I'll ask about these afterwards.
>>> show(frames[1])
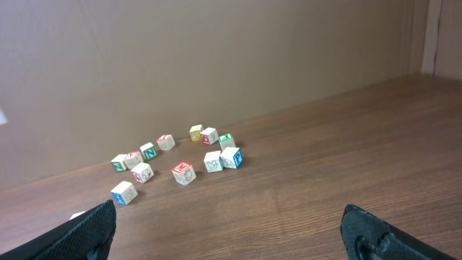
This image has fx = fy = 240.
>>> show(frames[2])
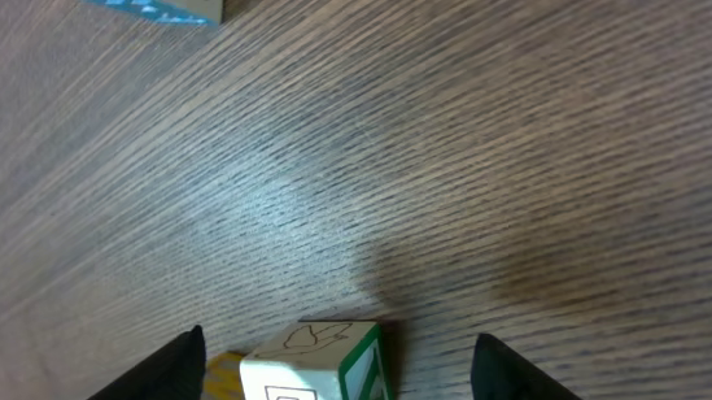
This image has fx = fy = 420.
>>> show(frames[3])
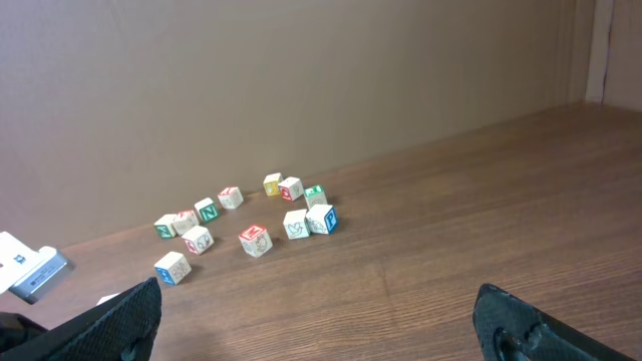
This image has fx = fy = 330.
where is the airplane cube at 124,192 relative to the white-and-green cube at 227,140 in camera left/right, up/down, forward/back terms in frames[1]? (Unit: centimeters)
Left: 19.0 centimeters, down: 9.4 centimeters and back: 6.8 centimeters

